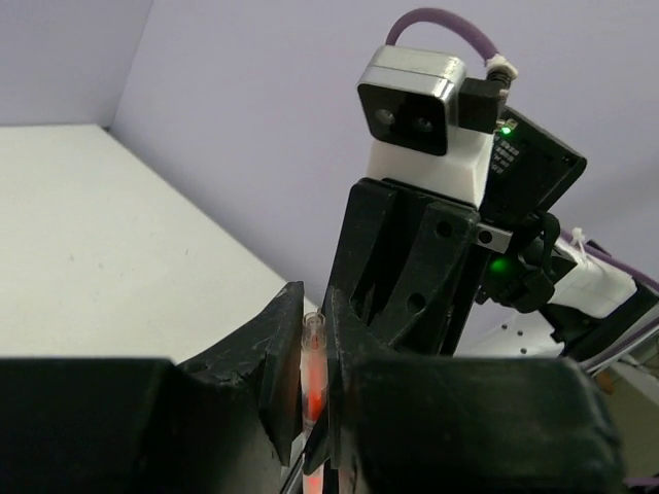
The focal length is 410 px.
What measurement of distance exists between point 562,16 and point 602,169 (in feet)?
0.734

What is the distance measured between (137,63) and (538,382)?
955mm

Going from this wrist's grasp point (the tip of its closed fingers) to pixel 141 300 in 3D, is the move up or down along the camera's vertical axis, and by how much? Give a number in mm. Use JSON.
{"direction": "down", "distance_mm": 51}

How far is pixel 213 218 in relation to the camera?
85.3 cm

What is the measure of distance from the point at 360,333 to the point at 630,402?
353.7 centimetres

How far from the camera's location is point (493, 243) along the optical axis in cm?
18.4

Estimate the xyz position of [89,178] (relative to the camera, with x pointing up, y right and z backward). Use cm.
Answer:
(12.2, -40.5, -67.5)

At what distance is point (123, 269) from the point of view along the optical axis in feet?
1.884

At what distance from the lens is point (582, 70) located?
0.568 m

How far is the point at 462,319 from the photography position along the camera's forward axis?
0.204 metres

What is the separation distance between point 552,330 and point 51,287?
0.601m

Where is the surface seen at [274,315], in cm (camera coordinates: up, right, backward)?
(-1.8, -1.5, -11.0)

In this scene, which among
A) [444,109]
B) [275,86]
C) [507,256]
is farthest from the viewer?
[275,86]

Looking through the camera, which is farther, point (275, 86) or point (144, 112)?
point (144, 112)

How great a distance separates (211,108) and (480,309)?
632mm

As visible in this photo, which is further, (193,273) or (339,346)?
(193,273)

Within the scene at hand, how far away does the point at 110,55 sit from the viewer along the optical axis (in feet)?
2.478

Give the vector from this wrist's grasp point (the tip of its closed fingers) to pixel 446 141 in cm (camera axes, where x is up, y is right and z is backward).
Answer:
(6.4, 5.7, -2.6)

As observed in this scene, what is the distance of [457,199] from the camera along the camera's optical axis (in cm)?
19.0

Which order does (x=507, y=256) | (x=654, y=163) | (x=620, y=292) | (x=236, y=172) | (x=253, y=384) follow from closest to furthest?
(x=253, y=384)
(x=507, y=256)
(x=620, y=292)
(x=654, y=163)
(x=236, y=172)

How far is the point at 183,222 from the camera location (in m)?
0.733

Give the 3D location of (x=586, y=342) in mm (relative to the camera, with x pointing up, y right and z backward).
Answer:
(-104, 292, -454)

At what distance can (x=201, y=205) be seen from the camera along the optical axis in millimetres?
853

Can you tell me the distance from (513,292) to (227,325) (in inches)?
17.10

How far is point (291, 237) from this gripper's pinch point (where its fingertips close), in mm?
661

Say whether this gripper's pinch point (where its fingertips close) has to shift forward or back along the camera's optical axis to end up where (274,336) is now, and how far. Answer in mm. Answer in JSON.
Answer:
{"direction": "back", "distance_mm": 54}

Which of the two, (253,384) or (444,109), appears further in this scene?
(444,109)
